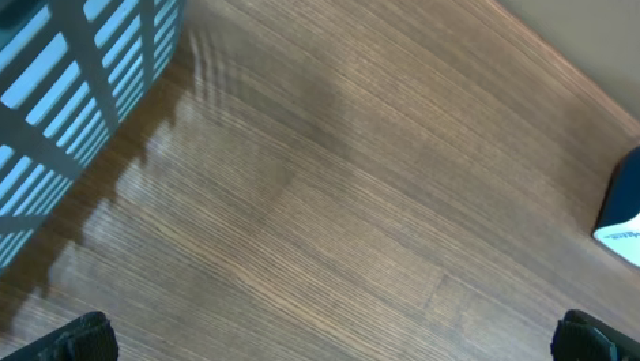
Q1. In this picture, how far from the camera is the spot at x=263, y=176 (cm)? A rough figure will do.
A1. The depth is 37 cm.

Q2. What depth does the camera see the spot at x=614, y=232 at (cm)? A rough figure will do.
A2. The spot at x=614, y=232 sits about 43 cm away.

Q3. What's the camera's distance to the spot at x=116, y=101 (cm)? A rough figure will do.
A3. Close to 26 cm.

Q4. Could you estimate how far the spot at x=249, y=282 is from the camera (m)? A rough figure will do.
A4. It's about 0.35 m away.

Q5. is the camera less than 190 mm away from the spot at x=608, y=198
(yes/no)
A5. No.

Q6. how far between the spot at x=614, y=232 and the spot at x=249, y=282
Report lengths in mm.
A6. roughly 360 mm

